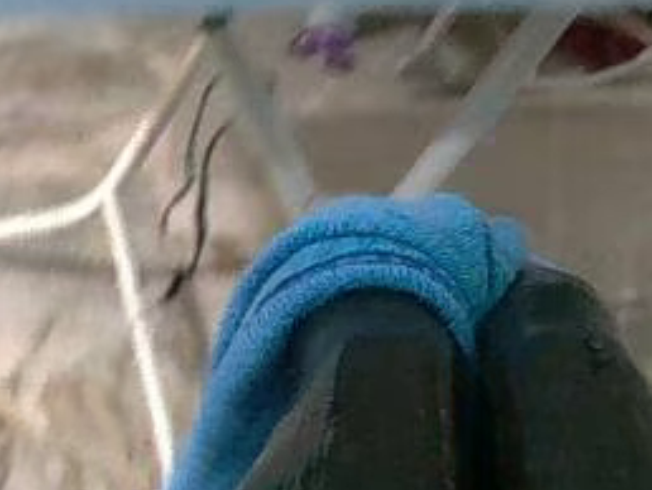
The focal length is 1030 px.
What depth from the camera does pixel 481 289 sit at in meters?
0.089

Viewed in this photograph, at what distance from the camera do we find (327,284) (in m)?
0.088

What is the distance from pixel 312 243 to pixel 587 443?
0.035 m

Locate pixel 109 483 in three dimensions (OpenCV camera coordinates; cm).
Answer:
(-21.0, 23.4, 101.9)

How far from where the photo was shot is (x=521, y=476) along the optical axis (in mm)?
66

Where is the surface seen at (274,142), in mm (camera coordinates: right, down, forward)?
(-35, -71, 715)

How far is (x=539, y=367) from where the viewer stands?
0.075 meters

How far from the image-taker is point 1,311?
3.806 ft

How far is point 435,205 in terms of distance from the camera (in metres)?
0.094

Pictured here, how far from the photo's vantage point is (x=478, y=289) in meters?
0.089

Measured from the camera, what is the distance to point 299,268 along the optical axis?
91 mm

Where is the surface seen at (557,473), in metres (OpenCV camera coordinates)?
(0.015, 0.014, 0.064)

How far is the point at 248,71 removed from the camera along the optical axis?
26.86 inches
